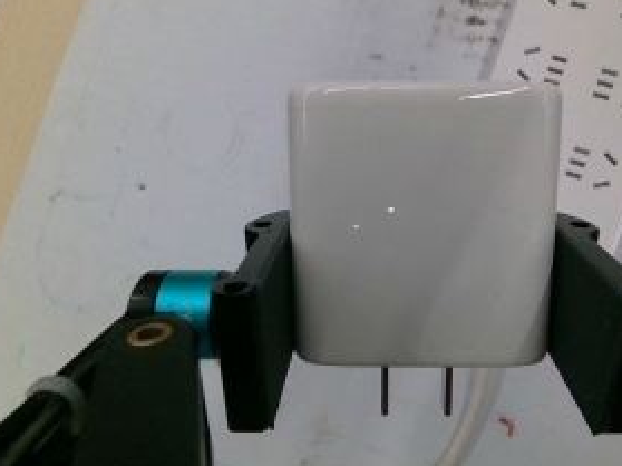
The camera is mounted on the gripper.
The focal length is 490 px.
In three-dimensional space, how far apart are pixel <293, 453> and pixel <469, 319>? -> Roughly 0.237m in a straight line.
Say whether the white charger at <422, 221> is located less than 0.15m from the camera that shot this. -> Yes
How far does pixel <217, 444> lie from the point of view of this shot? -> I'd say 0.305m.
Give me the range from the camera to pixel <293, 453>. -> It's 0.290m away.
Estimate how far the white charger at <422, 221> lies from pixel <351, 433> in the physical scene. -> Estimated: 0.230m.
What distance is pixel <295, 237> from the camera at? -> Depth: 0.090m.
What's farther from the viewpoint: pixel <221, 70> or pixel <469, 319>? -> Pixel <221, 70>, I'd say.
